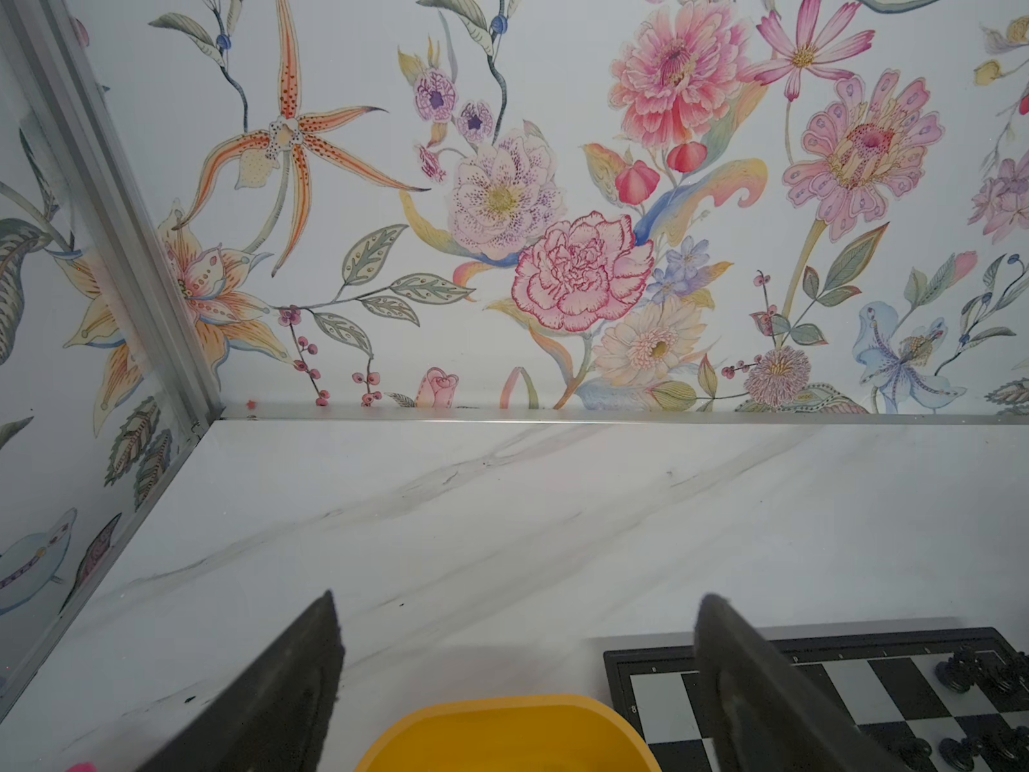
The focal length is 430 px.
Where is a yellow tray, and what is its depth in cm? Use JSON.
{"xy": [557, 733], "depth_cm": 25.2}
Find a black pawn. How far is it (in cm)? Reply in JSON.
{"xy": [969, 746], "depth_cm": 26.7}
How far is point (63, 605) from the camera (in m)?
0.372
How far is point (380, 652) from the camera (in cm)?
31.6
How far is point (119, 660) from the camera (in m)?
0.301
